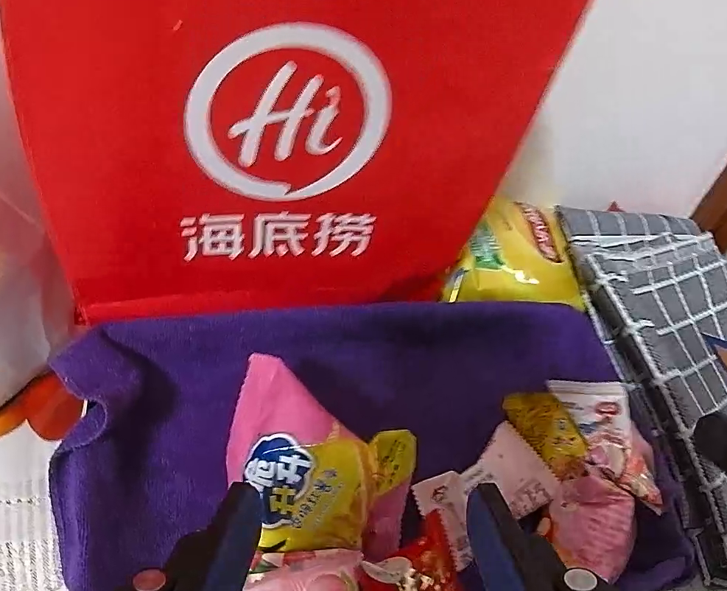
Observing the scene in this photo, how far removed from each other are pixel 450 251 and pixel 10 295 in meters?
0.249

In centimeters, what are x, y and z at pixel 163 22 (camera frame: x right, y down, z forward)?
(-6.9, -10.1, 12.8)

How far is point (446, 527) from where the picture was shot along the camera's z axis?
0.209m

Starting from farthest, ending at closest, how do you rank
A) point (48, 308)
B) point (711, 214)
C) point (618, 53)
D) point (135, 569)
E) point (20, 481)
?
1. point (711, 214)
2. point (618, 53)
3. point (48, 308)
4. point (20, 481)
5. point (135, 569)

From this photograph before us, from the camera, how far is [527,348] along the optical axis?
303 mm

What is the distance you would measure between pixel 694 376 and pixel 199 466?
39.2 cm

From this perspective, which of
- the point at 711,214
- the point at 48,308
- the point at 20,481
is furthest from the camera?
the point at 711,214

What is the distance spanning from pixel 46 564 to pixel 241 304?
182mm

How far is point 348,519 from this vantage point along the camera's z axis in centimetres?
16.1

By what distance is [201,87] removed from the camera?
15.4cm

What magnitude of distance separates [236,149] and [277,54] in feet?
0.151

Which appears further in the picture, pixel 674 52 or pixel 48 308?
pixel 674 52

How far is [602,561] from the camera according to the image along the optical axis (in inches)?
6.69

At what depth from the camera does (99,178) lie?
0.547ft

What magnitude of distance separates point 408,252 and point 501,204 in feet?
0.507

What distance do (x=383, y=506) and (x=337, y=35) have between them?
0.671 feet

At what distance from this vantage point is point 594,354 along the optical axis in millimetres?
296

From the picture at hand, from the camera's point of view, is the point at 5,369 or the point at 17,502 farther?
the point at 5,369

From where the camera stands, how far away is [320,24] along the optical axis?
0.482 ft

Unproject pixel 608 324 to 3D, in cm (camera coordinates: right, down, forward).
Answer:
(19.2, 1.6, 31.8)

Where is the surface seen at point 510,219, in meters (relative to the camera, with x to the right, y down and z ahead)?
(0.118, -0.064, 0.352)

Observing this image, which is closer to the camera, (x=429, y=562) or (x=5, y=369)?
(x=429, y=562)

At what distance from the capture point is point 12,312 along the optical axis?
19.2 centimetres
